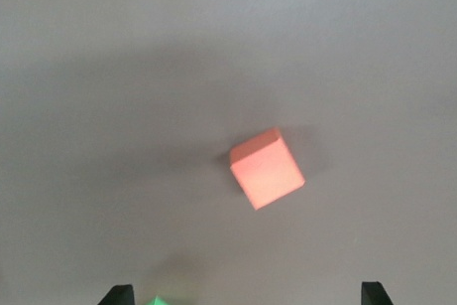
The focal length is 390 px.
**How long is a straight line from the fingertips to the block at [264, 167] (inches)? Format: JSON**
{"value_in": 10.2}

